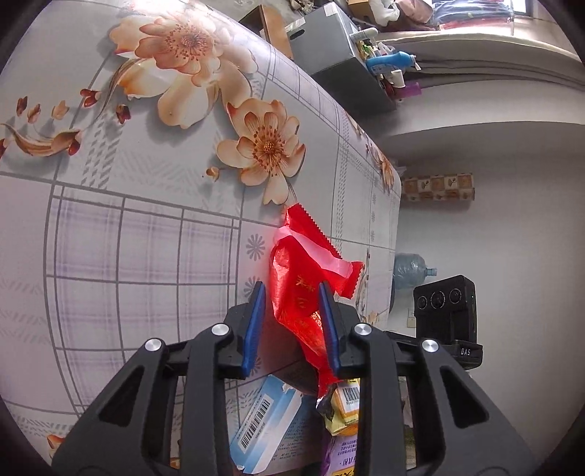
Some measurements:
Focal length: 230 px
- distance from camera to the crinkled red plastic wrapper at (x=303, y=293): 13 cm
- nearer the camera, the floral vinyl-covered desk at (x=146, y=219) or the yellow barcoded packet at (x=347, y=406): The floral vinyl-covered desk
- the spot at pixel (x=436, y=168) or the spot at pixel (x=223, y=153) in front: The spot at pixel (x=223, y=153)
